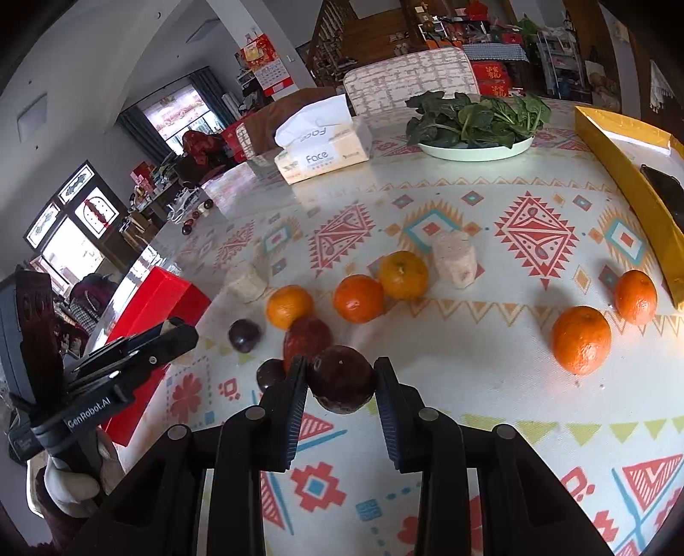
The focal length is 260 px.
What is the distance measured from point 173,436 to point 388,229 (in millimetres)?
226

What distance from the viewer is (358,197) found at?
11.47 inches

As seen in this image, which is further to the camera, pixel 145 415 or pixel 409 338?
pixel 145 415

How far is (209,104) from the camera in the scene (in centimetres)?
485.9

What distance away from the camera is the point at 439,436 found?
6.3 centimetres

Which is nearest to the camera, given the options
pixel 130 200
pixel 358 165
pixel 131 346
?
pixel 131 346

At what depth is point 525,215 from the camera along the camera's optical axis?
0.173 m

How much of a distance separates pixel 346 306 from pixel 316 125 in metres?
0.320

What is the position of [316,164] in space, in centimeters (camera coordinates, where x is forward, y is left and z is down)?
(36.1, 3.2, -19.8)

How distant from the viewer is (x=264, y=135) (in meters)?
0.856

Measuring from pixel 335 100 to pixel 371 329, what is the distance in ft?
1.101

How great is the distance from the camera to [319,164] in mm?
362

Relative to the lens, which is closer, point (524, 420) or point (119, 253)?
point (524, 420)

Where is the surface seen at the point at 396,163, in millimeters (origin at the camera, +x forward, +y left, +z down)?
(311, -77, -175)

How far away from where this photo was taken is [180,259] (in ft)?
1.514

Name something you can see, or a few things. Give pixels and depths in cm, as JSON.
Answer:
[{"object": "dark round fruit", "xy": [342, 384], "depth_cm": 10.3}, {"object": "reddish oblong fruit", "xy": [308, 338], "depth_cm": 16.2}]

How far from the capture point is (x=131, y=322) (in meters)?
0.386

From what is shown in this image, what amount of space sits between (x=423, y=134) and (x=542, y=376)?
28.8 centimetres
